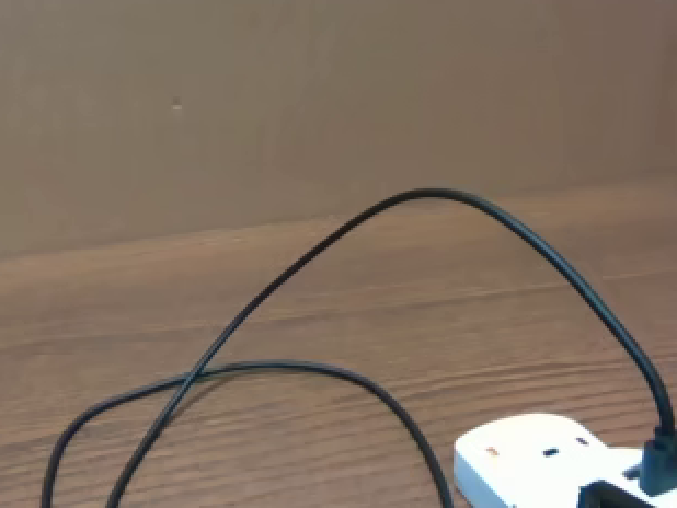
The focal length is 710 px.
How far apart, point to point, are the brown cardboard wall at pixel (x=191, y=40) and the spot at (x=248, y=147)?
=> 102 millimetres
What's the distance from my viewpoint to the spot at (x=248, y=147)?
=> 610 millimetres
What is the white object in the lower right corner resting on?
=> The white object is resting on the brown wood-grain surface.
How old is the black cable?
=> The photo doesn't show how old the black cable is, so I can't tell.
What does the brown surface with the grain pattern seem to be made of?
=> Wood or wood-look laminate
What depth does the camera see the brown cardboard wall at pixel (x=191, y=40) at?
=> 564 millimetres
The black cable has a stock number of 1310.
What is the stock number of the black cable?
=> The stock number of the black cable is 1310.
Tell me how far into the scene the socket at pixel (x=564, y=478) sits, measured from the camera.
=> 304 millimetres
